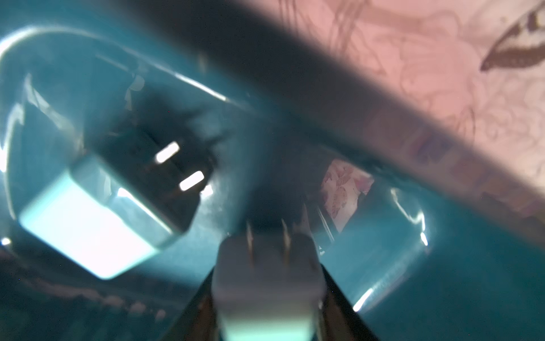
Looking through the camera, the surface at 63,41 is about 7 cm away.
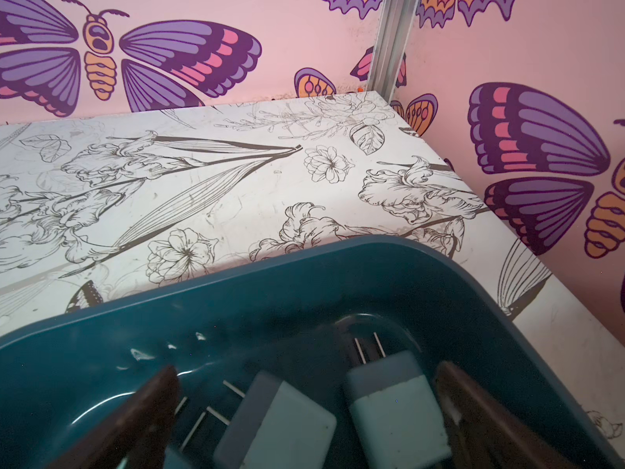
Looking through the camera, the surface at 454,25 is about 33 cm away.
